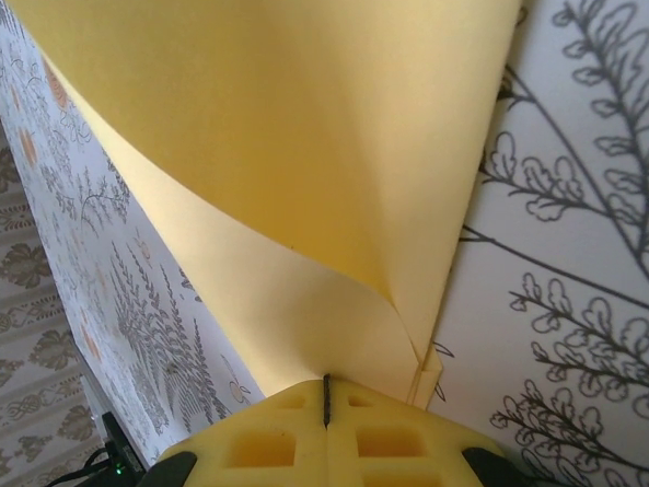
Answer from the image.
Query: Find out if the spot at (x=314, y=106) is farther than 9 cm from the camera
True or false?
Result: false
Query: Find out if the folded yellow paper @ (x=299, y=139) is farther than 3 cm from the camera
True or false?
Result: true
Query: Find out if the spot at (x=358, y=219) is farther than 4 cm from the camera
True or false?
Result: true
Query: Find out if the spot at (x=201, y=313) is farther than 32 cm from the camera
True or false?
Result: false
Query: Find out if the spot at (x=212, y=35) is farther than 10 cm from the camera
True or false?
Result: false
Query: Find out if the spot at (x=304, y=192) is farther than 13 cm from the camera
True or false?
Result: false
